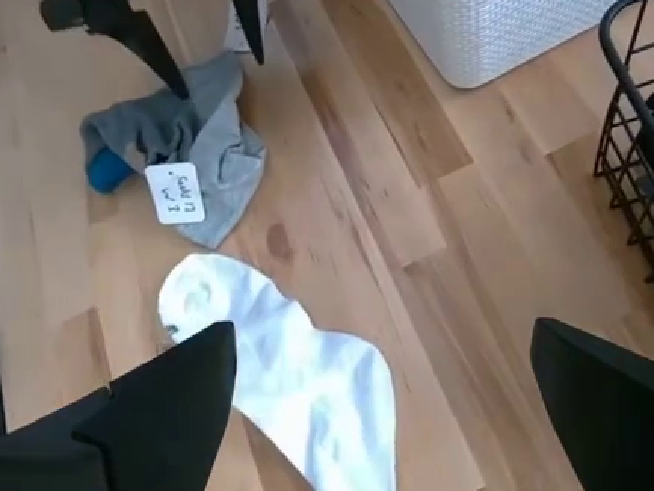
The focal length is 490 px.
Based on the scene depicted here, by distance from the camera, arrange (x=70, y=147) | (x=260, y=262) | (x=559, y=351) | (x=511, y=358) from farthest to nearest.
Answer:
(x=70, y=147), (x=260, y=262), (x=511, y=358), (x=559, y=351)

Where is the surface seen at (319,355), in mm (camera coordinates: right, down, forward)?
(-5, 74, 327)

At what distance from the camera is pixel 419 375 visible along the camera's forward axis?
317mm

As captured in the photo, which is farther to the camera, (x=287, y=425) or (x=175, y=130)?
(x=175, y=130)

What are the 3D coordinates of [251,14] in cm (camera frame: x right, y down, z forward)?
(-5.4, -16.7, 35.8)

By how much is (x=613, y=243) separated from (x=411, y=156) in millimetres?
151

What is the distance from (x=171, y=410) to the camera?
2.91 inches

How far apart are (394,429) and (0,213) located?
0.40 metres

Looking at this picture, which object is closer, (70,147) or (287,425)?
(287,425)

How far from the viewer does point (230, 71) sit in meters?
0.41

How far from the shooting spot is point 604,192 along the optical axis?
32.3cm

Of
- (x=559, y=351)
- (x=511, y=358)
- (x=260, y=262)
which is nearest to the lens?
(x=559, y=351)

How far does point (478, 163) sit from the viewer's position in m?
0.35

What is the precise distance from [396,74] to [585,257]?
201mm

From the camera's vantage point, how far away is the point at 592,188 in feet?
1.07

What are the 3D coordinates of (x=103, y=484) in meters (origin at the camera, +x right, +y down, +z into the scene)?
(-0.026, 0.028, 0.057)

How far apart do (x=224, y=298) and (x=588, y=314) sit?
24.7 centimetres

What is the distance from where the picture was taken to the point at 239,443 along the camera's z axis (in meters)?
0.33

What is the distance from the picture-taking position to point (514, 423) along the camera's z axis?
0.962ft

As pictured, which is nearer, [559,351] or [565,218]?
[559,351]

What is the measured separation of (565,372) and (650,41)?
36.1 centimetres

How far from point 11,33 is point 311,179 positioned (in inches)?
15.77

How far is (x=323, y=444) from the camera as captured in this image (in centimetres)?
30.6
